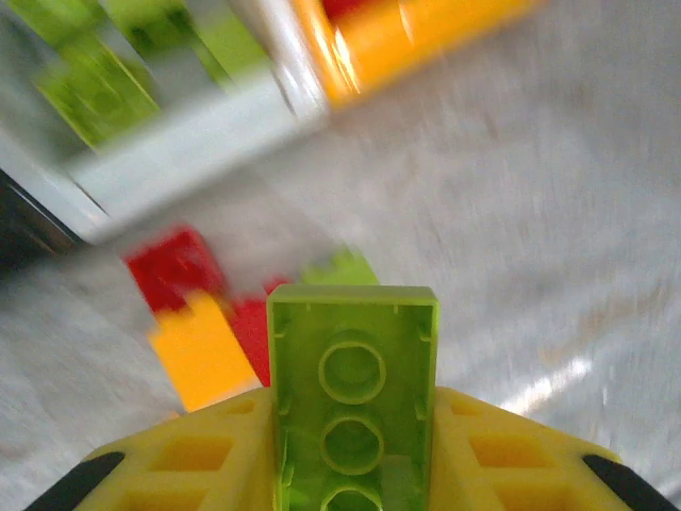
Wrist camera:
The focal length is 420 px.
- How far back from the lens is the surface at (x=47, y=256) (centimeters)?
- It's about 17.4 centimeters away.
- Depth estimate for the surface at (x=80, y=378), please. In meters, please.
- I'd estimate 0.200 meters.
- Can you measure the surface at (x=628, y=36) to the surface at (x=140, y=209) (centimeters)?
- Around 26.5 centimeters.
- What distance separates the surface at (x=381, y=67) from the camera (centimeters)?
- Around 18.3 centimeters.
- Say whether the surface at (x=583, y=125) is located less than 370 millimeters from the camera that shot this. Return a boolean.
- true
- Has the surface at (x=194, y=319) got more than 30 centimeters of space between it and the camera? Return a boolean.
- false
